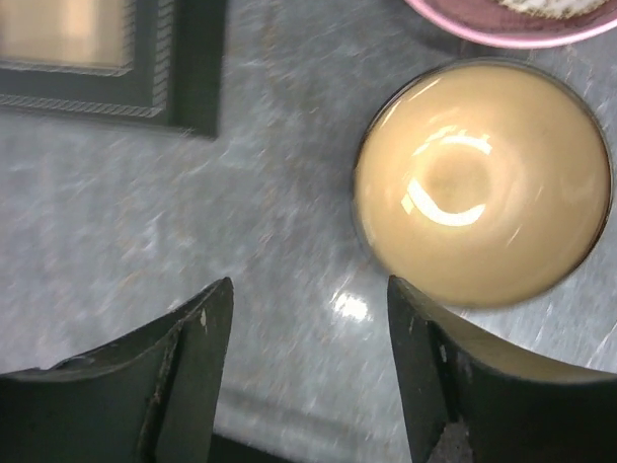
Let me check the distance from the spot at pixel (10, 117) to the glossy tan bowl at (480, 180). Use mm. Answer: around 348 mm
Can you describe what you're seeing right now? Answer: I see a glossy tan round dish on a mottled grey surface, part of a pink-rimmed dish with something whitish in it, a dark-framed object in a corner, and two dark gripper fingers.
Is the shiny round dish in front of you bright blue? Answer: No, it's tan.
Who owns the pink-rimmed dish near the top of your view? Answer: I can't tell from the image.
